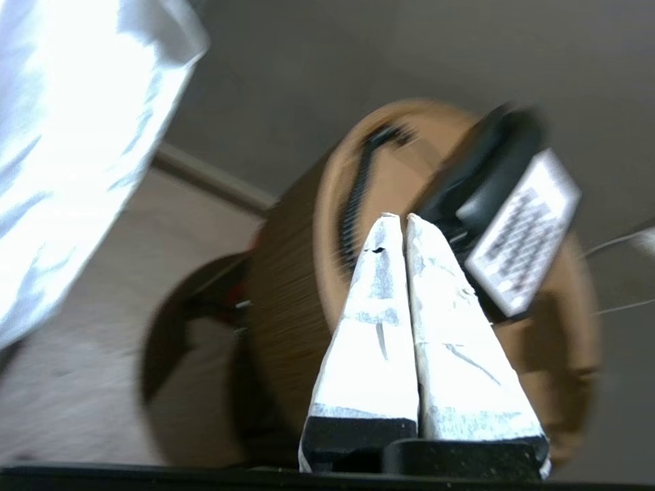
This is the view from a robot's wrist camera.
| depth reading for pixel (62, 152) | 27 centimeters |
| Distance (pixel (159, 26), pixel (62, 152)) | 9 centimeters |
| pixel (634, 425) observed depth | 93 centimeters |
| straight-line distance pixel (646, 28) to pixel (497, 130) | 22 centimeters |
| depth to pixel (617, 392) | 99 centimeters |
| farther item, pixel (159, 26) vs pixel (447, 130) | pixel (447, 130) |
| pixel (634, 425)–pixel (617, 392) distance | 8 centimeters |
